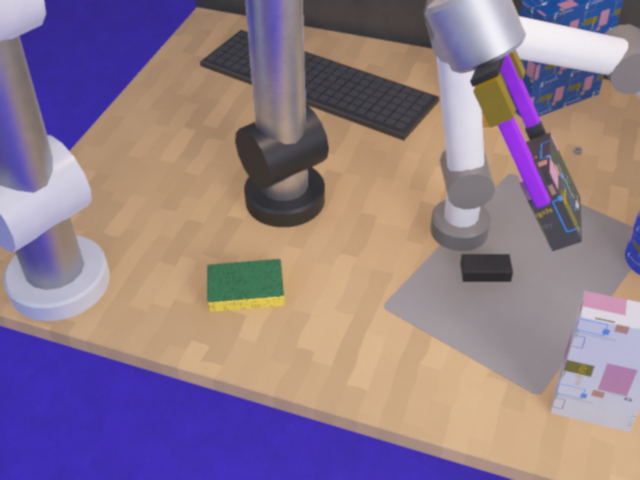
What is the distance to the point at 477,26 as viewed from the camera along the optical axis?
2.339 feet

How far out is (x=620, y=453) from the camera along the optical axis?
3.310 feet

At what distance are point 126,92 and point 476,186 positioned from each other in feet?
2.33

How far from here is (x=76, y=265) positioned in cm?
116.7

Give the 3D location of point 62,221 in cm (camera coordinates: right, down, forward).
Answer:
(-33.6, -2.4, 110.8)

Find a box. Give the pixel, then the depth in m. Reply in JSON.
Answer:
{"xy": [486, 268], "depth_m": 1.192}

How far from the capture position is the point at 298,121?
1.19 meters

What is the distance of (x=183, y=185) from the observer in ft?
4.47

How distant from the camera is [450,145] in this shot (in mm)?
1137

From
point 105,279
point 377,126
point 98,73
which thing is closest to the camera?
point 105,279

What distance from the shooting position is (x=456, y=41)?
2.380ft

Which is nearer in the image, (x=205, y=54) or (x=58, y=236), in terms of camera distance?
(x=58, y=236)

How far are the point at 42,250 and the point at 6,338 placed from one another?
1069 mm

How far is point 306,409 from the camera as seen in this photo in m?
1.07

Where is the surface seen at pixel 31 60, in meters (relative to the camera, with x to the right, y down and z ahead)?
(-0.996, -0.620, 2.937)

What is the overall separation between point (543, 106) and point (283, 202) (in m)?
0.50

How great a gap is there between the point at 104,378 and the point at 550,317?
118.5 centimetres

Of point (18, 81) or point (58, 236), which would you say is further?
point (58, 236)
